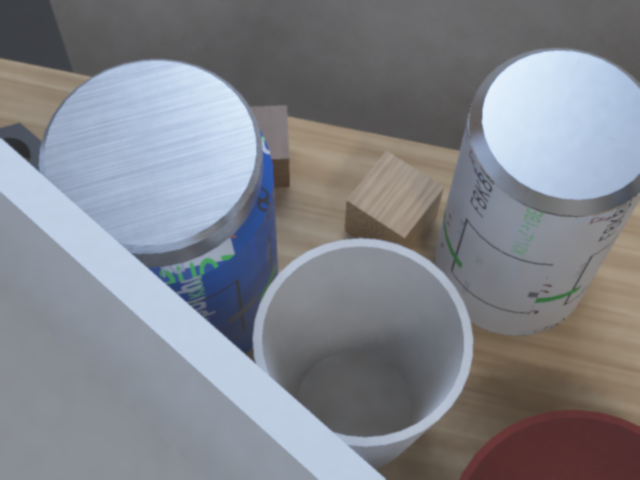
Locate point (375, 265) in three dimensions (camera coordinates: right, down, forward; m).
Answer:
(0.020, 0.009, 0.410)

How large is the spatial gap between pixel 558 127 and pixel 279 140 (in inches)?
5.69

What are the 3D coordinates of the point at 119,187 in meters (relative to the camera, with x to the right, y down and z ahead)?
(-0.065, -0.017, 0.365)

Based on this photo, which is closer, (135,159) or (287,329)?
(135,159)

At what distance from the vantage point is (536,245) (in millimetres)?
392

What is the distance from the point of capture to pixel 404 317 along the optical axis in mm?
431

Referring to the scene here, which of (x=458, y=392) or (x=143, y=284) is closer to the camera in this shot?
(x=143, y=284)

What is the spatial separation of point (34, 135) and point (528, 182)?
23.3 cm

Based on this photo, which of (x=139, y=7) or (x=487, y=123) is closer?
(x=487, y=123)

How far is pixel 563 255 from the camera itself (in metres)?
0.397

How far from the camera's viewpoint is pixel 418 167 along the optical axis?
51.0 cm

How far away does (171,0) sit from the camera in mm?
1014

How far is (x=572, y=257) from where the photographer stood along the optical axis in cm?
40.0

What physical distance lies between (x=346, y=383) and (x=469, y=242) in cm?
8.4

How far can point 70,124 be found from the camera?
1.228ft

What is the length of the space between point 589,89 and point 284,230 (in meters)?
0.162

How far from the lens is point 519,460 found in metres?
0.433
